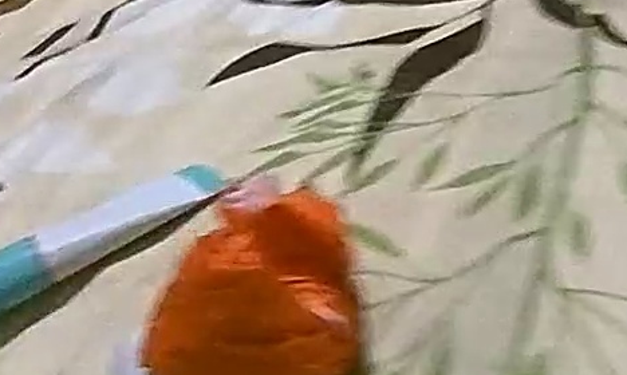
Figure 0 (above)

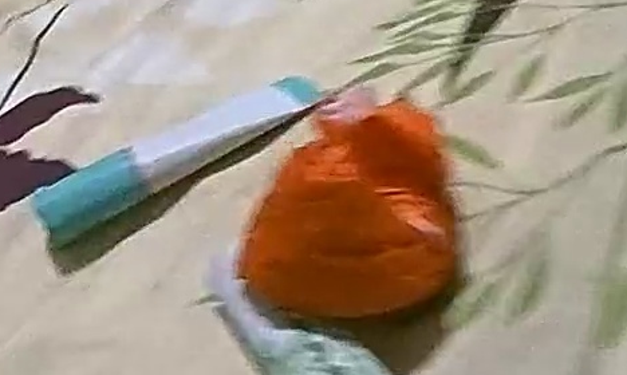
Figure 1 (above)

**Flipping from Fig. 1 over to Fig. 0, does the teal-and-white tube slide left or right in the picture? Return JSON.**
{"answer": "left"}

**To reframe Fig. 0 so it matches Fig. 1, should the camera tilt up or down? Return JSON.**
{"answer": "down"}

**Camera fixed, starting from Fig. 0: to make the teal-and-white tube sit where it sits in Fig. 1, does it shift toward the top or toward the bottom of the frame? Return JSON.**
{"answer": "toward the top"}

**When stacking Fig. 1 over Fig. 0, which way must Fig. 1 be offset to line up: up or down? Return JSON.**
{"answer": "down"}

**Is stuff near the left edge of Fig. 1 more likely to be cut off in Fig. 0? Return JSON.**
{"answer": "yes"}

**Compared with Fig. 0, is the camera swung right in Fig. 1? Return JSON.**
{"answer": "no"}

